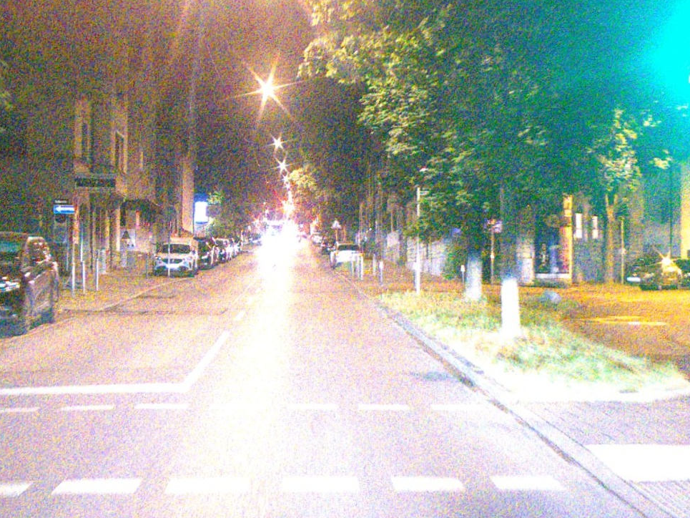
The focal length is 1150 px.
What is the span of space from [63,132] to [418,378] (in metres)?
34.6

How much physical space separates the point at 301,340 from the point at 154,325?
453 centimetres

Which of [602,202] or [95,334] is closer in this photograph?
[95,334]

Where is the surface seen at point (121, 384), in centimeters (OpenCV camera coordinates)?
(-242, 129, 1249)

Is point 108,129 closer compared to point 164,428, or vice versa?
point 164,428

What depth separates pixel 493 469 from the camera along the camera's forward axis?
785cm

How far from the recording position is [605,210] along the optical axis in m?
48.7

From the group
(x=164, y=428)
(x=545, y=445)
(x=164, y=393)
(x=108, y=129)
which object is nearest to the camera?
(x=545, y=445)

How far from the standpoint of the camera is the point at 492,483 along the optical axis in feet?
23.9

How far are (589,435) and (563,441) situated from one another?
318 mm

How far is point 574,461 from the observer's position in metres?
8.09

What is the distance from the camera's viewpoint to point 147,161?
66.1 meters

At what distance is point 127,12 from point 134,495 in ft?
108

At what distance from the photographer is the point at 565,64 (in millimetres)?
13685

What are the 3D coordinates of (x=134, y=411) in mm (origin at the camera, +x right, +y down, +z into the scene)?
(-1892, 1306, 10420)

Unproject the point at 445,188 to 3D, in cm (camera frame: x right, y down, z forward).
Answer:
(244, -162, 2786)

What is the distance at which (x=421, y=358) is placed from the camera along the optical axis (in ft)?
50.6

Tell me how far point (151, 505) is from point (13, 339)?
41.5 feet

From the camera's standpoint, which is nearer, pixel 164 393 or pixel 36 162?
pixel 164 393

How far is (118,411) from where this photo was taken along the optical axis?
10.4 m

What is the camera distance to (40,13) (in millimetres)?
36669

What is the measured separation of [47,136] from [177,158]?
1289 inches

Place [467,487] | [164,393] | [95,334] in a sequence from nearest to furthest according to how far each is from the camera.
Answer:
[467,487] < [164,393] < [95,334]
